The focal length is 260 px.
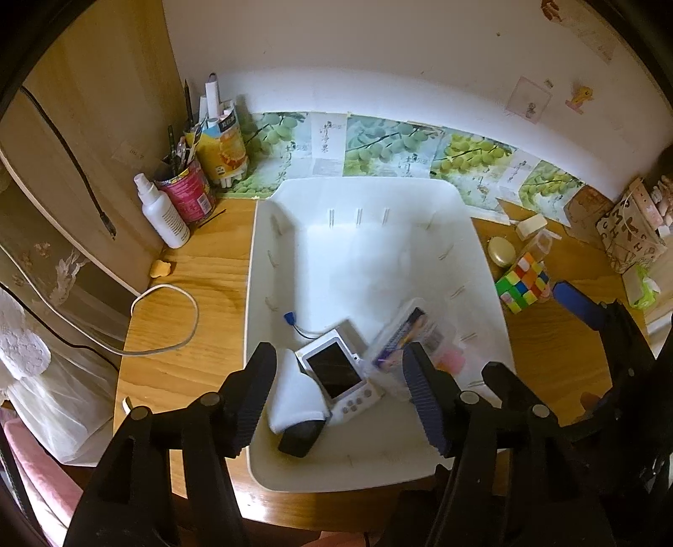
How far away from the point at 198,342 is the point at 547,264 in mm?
572

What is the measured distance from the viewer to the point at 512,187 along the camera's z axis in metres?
0.425

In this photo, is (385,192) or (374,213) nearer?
(385,192)

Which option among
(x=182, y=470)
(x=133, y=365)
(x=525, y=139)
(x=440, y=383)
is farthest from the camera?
(x=525, y=139)

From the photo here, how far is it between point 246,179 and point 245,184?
0.013 m

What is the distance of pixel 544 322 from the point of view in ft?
1.015

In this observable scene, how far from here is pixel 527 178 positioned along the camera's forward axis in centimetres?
39.0

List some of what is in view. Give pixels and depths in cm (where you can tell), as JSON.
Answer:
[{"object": "white spray bottle", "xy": [162, 212], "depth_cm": 27.9}, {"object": "yellow round case", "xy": [501, 250], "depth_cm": 34.3}, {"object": "white cable", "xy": [196, 316]}, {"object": "white handheld game console", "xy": [337, 375], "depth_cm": 25.2}, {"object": "colour cube", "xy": [522, 281], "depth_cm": 27.5}, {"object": "orange carton", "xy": [223, 151], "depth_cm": 32.6}]

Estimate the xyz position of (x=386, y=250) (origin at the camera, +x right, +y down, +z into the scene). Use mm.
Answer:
(67, -43, 349)

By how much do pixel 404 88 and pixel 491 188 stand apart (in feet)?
0.877

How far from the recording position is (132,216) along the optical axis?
258mm

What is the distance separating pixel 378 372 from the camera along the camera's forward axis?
8.75 inches

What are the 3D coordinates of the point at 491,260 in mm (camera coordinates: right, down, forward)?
(240, -33, 353)

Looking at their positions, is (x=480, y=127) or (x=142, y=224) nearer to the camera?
(x=142, y=224)

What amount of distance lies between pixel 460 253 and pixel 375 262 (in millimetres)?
112

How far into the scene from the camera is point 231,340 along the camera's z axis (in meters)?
0.290

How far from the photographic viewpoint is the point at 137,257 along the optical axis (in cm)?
28.4

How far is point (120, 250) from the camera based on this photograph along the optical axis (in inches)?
9.72
